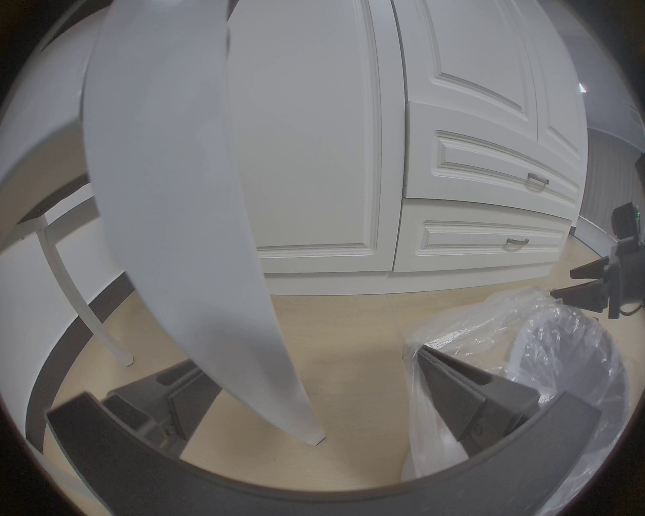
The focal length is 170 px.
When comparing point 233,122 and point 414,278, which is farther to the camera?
point 414,278

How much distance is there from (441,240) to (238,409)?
0.54 m

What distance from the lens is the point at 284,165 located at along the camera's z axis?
303 millimetres

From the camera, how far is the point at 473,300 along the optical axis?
0.39 metres

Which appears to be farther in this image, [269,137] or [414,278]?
[414,278]

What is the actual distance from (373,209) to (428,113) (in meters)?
0.21

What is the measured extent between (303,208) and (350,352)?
1.009 feet

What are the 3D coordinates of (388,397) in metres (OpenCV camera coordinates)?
(0.113, 0.236, 0.235)

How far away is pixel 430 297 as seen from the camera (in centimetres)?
43.0

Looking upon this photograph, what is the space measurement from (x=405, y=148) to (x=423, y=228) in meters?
0.17

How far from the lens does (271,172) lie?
12.23 inches

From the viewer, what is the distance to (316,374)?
0.29m

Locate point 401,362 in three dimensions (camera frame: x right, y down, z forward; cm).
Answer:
(15.4, 20.2, 28.9)

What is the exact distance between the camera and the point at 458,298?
1.334 ft

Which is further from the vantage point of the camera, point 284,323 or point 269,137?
point 284,323

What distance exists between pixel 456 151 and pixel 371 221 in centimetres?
22.8

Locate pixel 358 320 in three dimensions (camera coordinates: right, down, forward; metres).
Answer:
(0.088, 0.147, 0.394)

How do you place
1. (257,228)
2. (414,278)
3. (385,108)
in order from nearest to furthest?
(385,108) → (257,228) → (414,278)

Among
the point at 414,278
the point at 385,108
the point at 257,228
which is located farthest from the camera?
the point at 414,278

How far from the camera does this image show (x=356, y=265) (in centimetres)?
41.0

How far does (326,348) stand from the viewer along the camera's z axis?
1.103 feet

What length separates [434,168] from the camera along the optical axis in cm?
27.5

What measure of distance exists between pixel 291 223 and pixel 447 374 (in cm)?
35.5
